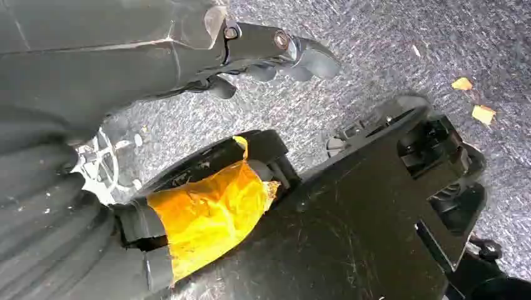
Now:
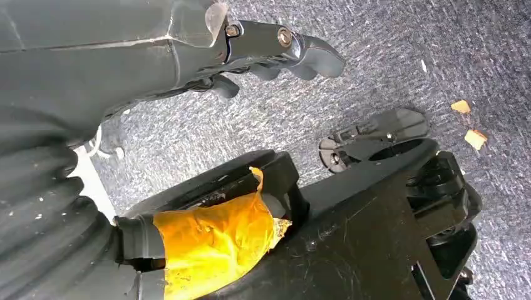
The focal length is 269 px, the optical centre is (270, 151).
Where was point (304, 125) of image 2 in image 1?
[308, 129]
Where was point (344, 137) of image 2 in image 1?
[350, 134]
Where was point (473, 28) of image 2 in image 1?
[458, 5]
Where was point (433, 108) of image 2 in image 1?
[433, 90]
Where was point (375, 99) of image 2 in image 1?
[374, 91]
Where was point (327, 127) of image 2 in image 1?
[332, 127]
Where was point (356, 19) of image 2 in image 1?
[342, 17]
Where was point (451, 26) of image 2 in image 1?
[436, 7]
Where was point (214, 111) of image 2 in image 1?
[220, 129]
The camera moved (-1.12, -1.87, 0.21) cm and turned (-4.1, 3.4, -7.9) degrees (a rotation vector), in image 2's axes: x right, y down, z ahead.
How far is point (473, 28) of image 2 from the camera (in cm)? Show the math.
Match in image 1: (458, 5)
Lens distortion: small
Corrected for the turn = (458, 5) rotated by (4.1, -3.4, 7.9) degrees = (461, 12)
Shift in y = 12 − 28 = -16 px
Pixels from centre = 12 − 151 = -139 px
Depth = (focal length × move down − pixels from centre × move ahead) ÷ shift = (269 × (-1.87) − (-139) × 0.21) ÷ (-16) = (-503.03 − (-29.19)) ÷ (-16) = -473.84 ÷ (-16) = 29.6 cm
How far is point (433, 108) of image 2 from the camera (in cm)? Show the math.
Match in image 1: (433, 90)
Lens distortion: small
Corrected for the turn = (433, 90) rotated by (4.1, -3.4, 7.9) degrees = (422, 94)
Shift in y = 94 − 108 = -14 px
Pixels from centre = 94 − 151 = -57 px
Depth = (focal length × move down − pixels from centre × move ahead) ÷ shift = (269 × (-1.87) − (-57) × 0.21) ÷ (-14) = (-503.03 − (-11.97)) ÷ (-14) = -491.06 ÷ (-14) = 35.1 cm
